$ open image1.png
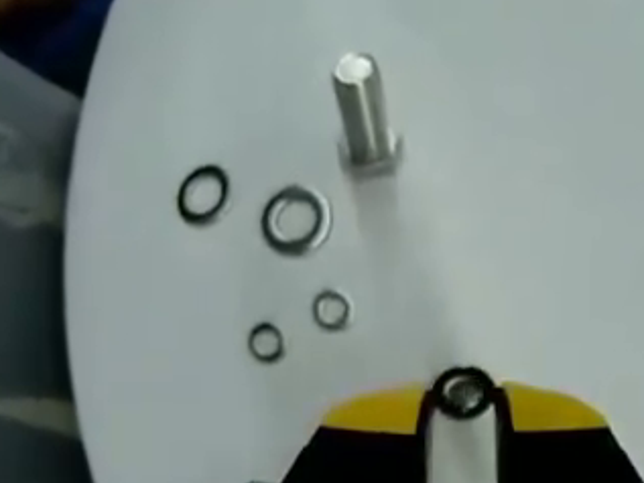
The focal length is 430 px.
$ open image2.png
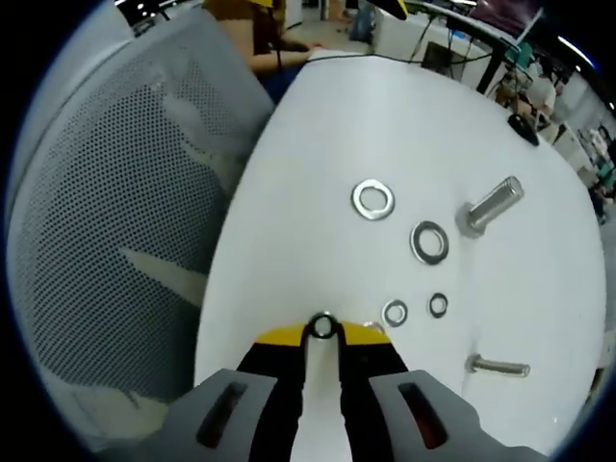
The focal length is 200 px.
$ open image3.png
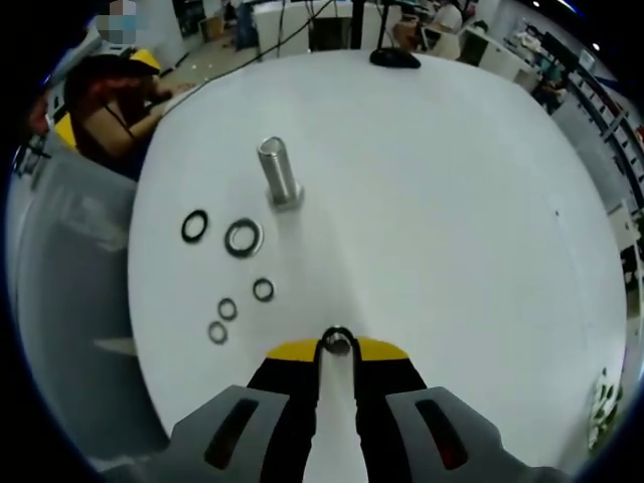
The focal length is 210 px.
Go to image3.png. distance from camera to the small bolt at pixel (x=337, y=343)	0.12 meters
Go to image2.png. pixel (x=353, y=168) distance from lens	0.17 meters
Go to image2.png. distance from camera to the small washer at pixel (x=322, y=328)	0.12 meters
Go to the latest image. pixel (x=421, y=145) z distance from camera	0.21 meters
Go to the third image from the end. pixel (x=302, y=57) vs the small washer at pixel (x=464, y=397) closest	the small washer at pixel (x=464, y=397)
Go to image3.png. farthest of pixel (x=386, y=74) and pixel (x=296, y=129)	pixel (x=386, y=74)
